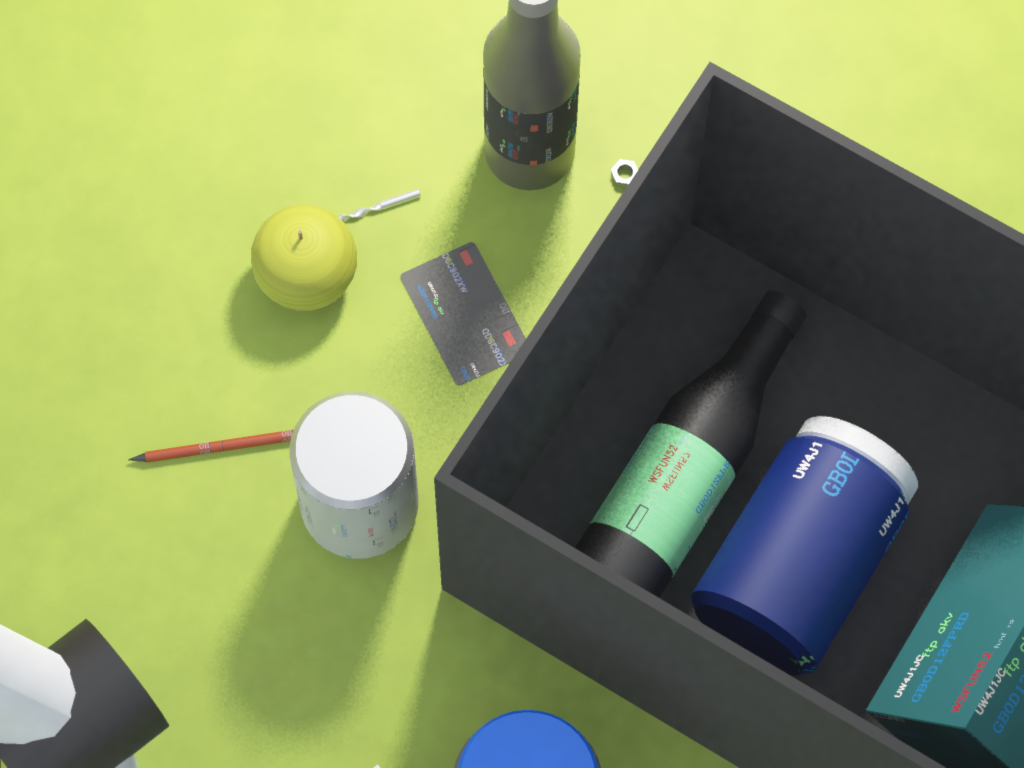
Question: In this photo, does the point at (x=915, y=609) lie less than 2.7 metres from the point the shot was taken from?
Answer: Yes.

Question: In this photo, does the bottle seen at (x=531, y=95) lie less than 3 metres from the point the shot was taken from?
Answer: Yes.

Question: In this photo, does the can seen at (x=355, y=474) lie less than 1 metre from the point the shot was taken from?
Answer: No.

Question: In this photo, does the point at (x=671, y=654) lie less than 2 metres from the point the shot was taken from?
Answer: Yes.

